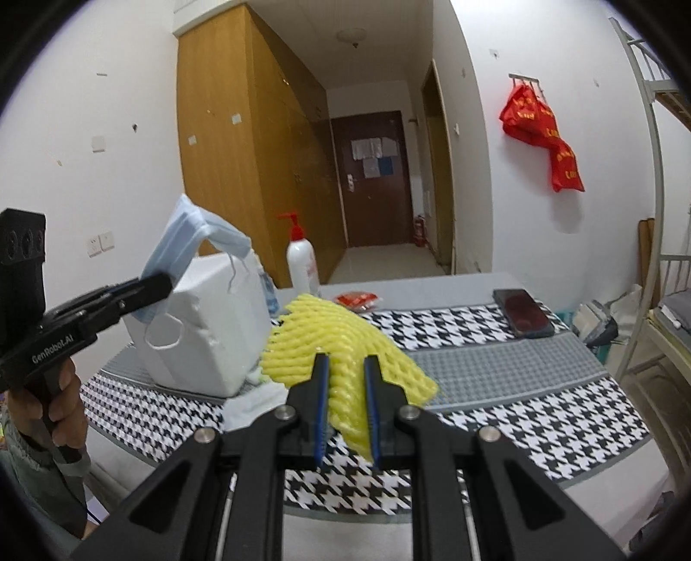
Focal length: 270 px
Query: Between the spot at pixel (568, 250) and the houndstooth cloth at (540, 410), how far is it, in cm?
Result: The vector from the houndstooth cloth at (540, 410) to the spot at pixel (568, 250) has a length of 148.5 centimetres.
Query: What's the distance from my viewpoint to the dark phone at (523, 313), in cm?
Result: The camera sees the dark phone at (523, 313) at a depth of 37.7 centimetres.
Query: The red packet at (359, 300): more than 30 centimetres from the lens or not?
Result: Yep
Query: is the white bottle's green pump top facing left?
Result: The pump top on the white bottle is red, not green, and its nozzle points left.
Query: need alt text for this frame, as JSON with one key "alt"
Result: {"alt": "Gripper holding a yellow cloth over a patterned table in a room with a bunk bed"}
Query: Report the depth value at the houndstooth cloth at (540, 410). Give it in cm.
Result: The range from the camera to the houndstooth cloth at (540, 410) is 21.4 centimetres.
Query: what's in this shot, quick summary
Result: A black gripper reaches over a table with a black-and-white patterned cover, holding a yellow cloth, while a second gripper on the left holds a face mask near a white box-like item.
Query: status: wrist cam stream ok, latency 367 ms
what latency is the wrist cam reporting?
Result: The wrist cam is reporting a latency of 367 ms.
